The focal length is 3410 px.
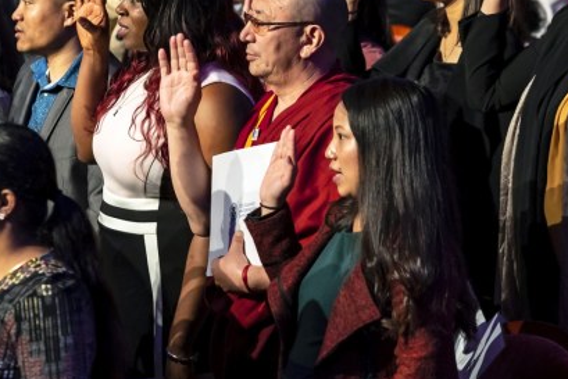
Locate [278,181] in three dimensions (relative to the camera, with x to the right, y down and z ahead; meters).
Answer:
(-0.01, -0.02, 6.90)

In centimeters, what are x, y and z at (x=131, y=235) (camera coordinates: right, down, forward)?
(-37, 11, 824)

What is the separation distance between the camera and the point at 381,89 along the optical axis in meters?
6.27

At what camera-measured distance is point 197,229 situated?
788cm

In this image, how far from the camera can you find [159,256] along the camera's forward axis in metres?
8.22

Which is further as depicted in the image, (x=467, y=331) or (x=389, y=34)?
(x=389, y=34)

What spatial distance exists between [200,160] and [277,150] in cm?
78

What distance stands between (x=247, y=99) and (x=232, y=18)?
0.26 m

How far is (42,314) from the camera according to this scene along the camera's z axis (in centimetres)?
584

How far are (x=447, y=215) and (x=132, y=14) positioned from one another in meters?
2.52

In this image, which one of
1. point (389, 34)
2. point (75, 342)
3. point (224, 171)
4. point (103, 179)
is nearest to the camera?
point (75, 342)

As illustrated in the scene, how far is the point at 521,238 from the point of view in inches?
346

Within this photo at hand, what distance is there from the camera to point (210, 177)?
7.86 m

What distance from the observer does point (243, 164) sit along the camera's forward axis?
7.30m

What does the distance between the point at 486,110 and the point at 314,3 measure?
1.11 metres

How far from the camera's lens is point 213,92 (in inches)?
319

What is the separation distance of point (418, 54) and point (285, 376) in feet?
10.7

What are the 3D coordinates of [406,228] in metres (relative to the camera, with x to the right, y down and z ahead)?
(0.22, 0.07, 6.11)

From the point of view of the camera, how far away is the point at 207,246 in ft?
26.0

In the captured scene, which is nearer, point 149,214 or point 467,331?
point 467,331

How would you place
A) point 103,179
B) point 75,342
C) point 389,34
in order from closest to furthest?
point 75,342, point 103,179, point 389,34

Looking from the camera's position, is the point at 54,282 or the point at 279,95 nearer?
the point at 54,282

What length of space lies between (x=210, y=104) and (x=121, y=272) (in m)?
0.50
